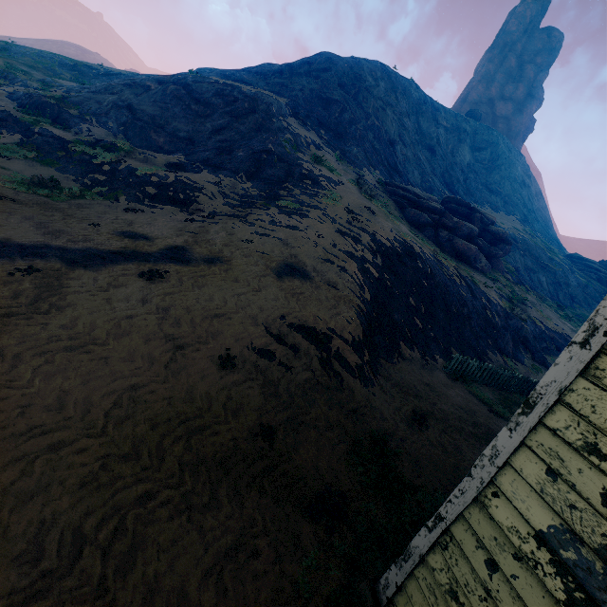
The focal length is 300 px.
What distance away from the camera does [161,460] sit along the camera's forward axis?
4641 millimetres

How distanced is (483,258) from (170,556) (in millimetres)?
29825

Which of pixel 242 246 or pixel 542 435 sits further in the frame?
pixel 242 246

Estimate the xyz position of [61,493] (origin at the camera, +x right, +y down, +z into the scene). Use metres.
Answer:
(-3.00, 2.35, 3.75)

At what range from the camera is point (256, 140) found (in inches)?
874

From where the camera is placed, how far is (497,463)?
2.46m

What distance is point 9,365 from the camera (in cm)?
483

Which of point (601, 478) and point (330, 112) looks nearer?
point (601, 478)

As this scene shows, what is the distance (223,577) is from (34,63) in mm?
50993

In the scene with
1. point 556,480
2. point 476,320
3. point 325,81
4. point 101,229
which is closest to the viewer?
point 556,480

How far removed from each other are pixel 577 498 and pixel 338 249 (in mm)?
12369

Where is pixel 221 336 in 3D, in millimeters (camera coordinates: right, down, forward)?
(-1997, 796, 7387)

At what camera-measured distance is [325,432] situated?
6691 mm

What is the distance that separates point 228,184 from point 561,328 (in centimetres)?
2794

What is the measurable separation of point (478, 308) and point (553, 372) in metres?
19.7

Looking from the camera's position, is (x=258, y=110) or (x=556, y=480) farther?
(x=258, y=110)

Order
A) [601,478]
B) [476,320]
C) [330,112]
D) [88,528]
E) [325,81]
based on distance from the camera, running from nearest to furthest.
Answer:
[601,478] → [88,528] → [476,320] → [330,112] → [325,81]

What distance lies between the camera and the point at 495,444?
251 centimetres

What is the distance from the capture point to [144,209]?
14336 mm

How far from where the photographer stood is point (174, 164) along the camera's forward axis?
19594 millimetres

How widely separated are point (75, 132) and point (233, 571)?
87.2ft

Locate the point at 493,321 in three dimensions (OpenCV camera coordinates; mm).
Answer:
(12433, 1209, 19844)

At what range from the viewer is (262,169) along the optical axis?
2011 cm
